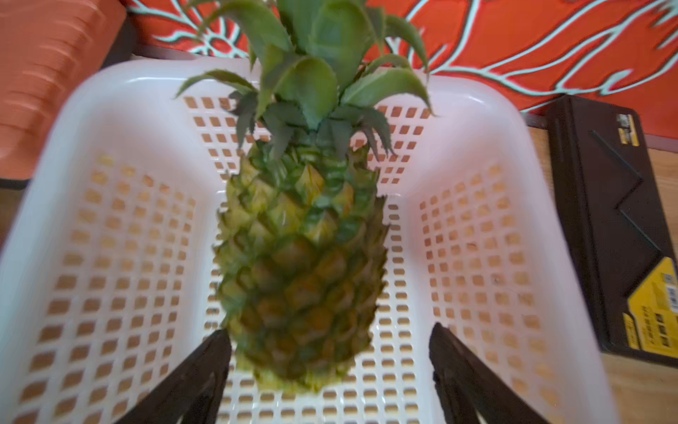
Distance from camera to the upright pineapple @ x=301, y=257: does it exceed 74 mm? yes
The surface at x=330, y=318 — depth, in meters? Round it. 0.10 m
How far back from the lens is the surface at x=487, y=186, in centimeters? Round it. 16 cm
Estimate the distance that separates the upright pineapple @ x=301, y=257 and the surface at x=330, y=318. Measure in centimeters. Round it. 3 cm
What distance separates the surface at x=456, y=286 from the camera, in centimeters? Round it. 17 cm
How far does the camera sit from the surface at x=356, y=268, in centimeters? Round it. 10 cm
